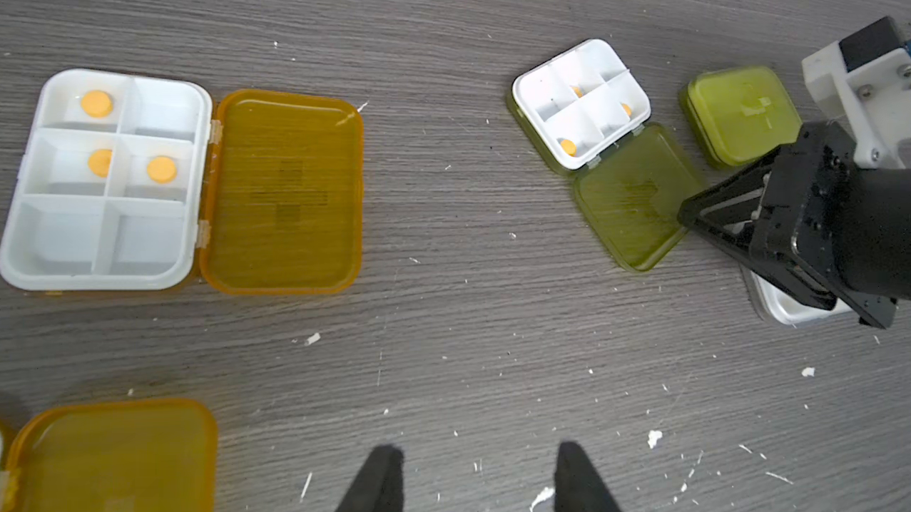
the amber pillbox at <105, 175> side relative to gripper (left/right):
left
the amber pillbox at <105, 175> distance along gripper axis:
5.2 in
